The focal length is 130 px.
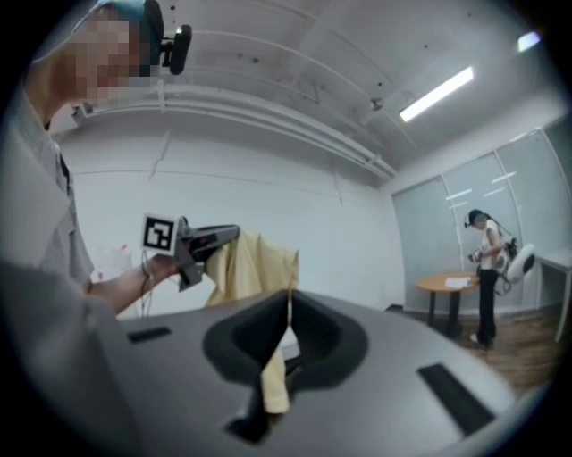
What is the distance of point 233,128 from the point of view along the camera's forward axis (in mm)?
1585

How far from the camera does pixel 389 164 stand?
95.62 inches

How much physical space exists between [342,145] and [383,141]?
1.681 meters

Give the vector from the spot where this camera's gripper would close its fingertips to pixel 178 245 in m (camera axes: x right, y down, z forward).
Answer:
(-0.187, -0.018, 0.088)

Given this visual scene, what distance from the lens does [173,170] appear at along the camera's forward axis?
3.711ft

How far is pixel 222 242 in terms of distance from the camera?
0.258 meters

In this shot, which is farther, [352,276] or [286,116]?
[352,276]

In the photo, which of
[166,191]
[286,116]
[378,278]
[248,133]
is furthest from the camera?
[378,278]

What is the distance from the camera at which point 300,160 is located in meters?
1.934

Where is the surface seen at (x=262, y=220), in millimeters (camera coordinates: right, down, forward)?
(-294, -48, 1431)

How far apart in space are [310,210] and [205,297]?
153.5 cm

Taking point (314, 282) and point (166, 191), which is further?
point (314, 282)

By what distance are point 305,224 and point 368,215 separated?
1472 millimetres

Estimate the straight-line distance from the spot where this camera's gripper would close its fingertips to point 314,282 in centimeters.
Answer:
157.7

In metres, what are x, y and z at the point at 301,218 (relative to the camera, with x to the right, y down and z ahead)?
(0.151, -0.088, 1.657)

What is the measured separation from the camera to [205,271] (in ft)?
0.868

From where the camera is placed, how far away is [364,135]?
82.98 inches

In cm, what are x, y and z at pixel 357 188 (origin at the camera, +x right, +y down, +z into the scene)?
(130.0, -70.5, 238.4)

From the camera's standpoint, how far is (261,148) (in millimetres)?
1683

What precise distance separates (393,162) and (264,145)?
269.8 centimetres

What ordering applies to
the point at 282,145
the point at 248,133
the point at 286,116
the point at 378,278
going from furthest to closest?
the point at 378,278 → the point at 282,145 → the point at 248,133 → the point at 286,116

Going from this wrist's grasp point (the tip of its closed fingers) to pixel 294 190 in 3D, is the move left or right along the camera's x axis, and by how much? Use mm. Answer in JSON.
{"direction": "right", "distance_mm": 72}

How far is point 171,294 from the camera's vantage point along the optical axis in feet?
2.910

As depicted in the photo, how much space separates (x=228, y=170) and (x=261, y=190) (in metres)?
0.450

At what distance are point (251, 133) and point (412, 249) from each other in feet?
11.115

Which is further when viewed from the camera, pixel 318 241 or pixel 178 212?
pixel 318 241

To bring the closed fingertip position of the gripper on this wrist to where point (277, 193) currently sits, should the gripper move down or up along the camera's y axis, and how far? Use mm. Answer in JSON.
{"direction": "up", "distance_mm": 443}
